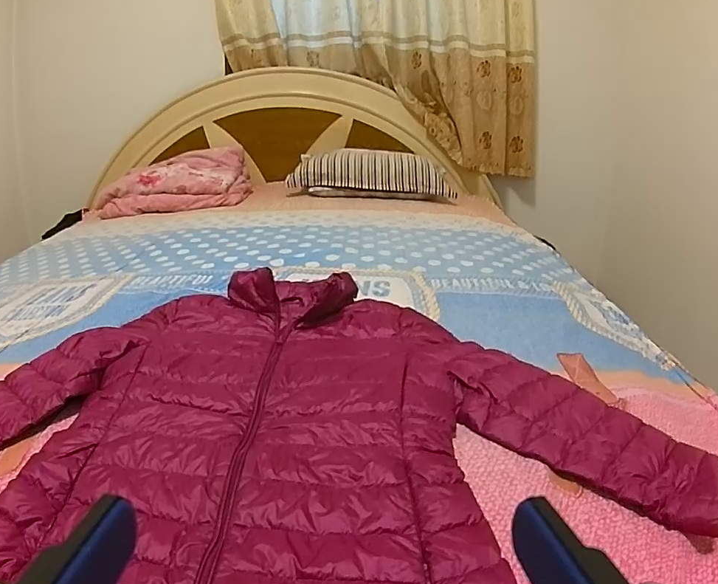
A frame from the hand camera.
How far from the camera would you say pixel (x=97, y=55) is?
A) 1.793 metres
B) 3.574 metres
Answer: A
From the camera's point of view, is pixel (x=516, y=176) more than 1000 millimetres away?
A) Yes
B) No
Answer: A
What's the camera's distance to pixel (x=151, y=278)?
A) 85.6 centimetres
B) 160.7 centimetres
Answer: A
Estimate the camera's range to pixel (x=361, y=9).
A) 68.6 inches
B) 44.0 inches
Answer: A
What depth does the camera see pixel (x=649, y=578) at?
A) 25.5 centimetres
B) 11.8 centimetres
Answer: A
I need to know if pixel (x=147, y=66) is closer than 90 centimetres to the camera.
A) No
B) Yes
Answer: A
